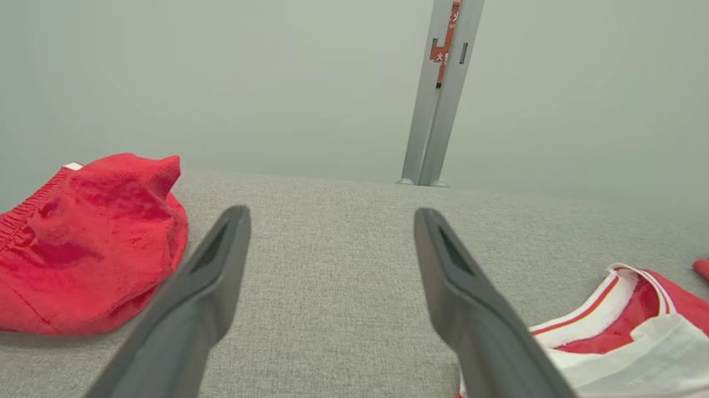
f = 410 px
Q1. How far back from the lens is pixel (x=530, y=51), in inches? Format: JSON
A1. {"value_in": 28}

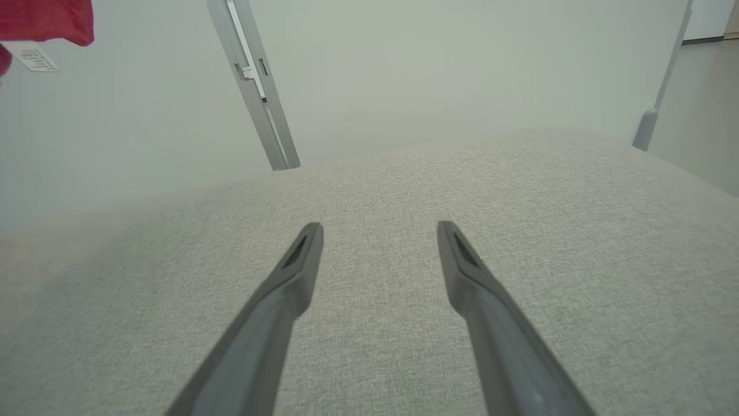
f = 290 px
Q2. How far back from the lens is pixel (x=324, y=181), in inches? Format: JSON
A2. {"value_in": 15}

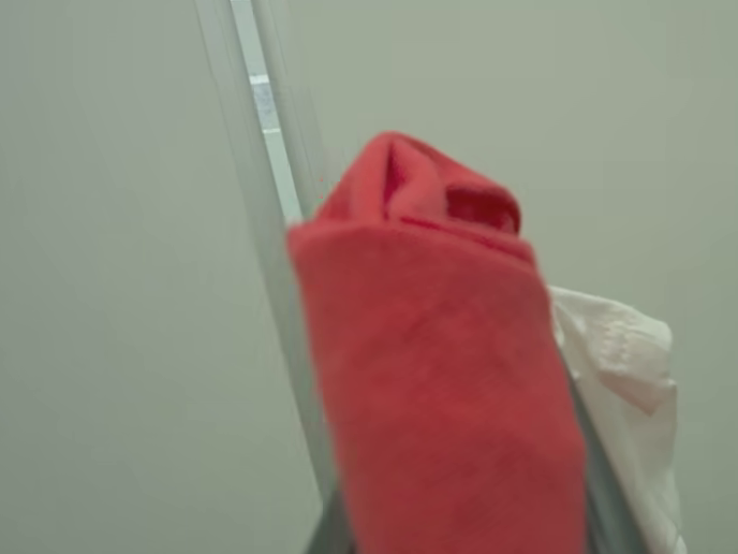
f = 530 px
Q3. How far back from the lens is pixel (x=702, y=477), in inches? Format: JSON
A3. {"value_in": 26}

